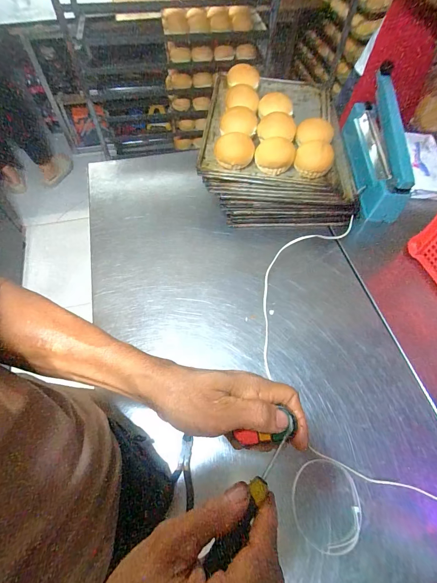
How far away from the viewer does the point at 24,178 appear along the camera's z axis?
1.682 m

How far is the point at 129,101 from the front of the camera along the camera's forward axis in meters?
1.580

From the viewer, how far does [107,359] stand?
0.268 meters

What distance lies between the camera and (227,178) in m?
0.700

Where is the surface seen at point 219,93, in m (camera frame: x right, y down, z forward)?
(0.002, -0.568, 0.833)

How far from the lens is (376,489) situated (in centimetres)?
46.2

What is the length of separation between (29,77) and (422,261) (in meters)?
2.070

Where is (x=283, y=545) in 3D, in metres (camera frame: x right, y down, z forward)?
(0.099, 0.387, 0.442)

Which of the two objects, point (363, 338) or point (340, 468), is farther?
point (363, 338)

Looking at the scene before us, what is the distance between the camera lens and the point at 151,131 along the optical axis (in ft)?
5.696

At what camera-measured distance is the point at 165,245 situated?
2.388 feet

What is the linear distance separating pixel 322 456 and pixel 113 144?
2017mm

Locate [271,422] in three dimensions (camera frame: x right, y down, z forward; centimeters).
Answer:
(4.1, 10.0, 22.2)

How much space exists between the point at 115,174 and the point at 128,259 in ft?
1.014

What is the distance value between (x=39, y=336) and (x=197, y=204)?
1.930 feet

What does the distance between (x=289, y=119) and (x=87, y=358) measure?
29.56 inches

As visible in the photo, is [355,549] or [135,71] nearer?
[355,549]

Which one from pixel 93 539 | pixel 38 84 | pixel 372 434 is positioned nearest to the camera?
pixel 93 539

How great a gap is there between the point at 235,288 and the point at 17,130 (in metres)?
1.639

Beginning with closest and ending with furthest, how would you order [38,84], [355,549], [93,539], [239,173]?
[93,539], [355,549], [239,173], [38,84]

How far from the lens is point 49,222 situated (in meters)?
1.642

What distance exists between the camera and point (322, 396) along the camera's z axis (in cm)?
55.3

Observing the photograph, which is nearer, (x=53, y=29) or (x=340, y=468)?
(x=340, y=468)
